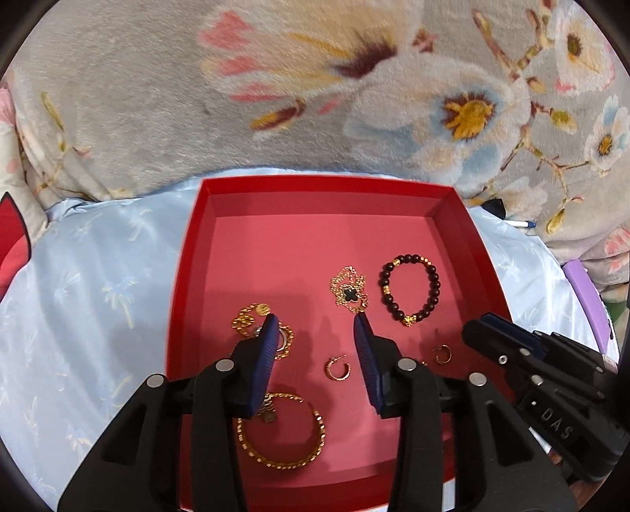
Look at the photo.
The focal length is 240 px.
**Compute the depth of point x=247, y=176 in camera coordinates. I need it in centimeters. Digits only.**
18.9

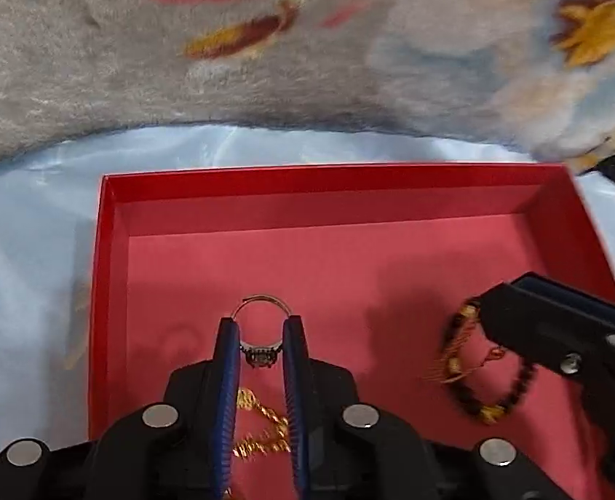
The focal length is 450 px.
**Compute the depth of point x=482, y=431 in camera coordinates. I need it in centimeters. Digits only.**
19.7

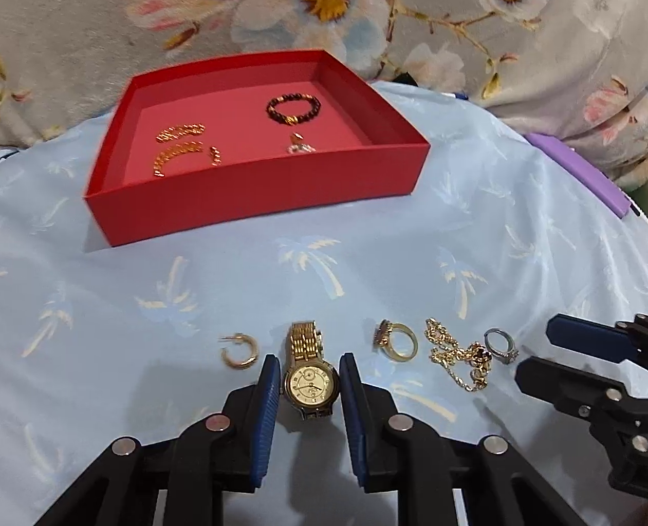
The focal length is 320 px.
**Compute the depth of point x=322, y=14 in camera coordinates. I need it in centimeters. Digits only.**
33.8

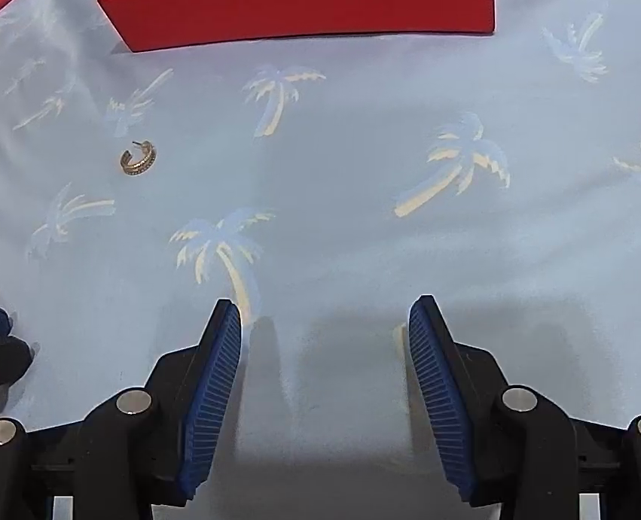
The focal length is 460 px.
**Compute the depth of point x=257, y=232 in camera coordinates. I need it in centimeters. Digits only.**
17.2

